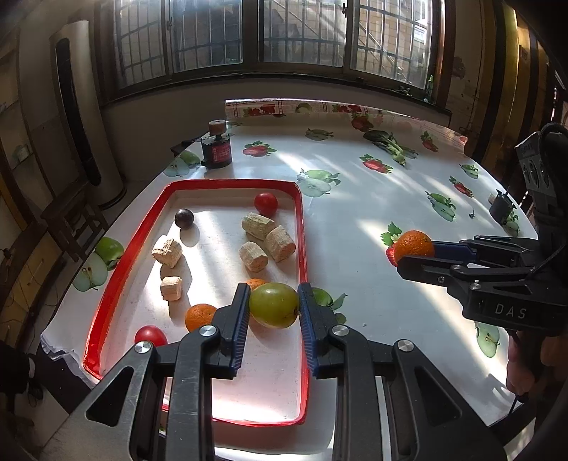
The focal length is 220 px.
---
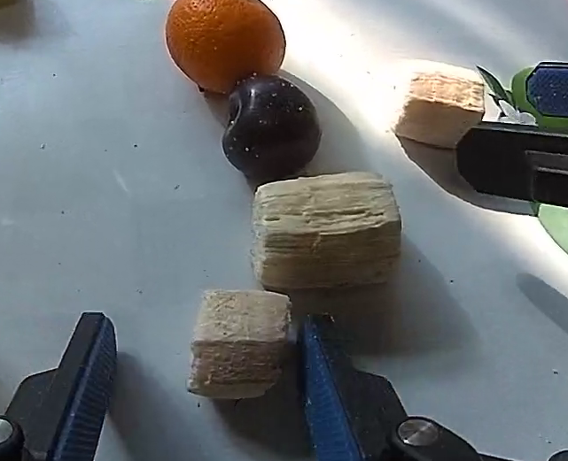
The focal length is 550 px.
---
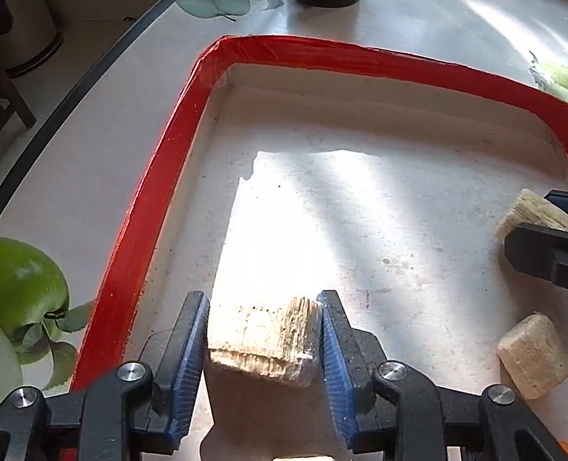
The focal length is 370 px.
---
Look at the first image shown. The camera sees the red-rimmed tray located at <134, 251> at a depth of 232 mm.
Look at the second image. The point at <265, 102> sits 137 mm from the camera.
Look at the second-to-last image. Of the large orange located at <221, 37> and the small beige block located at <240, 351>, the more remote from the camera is the large orange.
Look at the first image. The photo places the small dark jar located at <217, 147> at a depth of 383 mm.
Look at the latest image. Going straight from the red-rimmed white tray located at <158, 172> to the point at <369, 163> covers 91 mm.
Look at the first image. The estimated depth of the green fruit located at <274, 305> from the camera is 106 mm.
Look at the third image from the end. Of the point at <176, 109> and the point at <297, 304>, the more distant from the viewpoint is the point at <176, 109>.
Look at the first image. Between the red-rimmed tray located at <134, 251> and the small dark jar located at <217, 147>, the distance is 247 mm.
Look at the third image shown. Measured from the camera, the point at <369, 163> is 161 mm away.
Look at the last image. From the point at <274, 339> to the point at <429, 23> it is 247 mm.
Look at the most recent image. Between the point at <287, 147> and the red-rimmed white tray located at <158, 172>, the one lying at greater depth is the point at <287, 147>.
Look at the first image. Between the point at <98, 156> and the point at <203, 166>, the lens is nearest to the point at <203, 166>.
